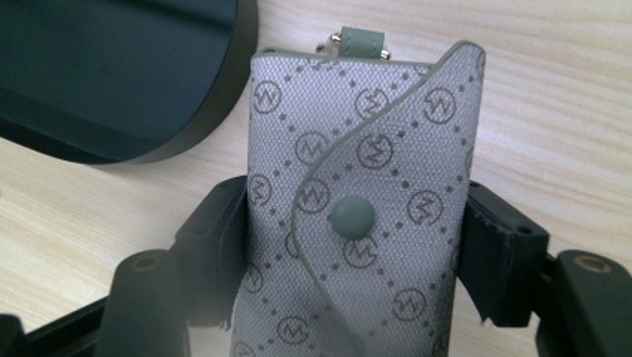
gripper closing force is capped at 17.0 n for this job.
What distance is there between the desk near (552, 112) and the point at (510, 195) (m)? 0.044 meters
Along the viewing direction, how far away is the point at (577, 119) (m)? 0.152 meters
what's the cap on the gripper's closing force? 17.0 n
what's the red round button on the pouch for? the button is green, not red; it looks like the flap's fastener.
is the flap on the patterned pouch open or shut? the flap looks shut, folded over the front.
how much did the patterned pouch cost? i can't tell the price from a photo.
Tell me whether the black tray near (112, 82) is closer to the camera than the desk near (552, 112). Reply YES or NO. NO
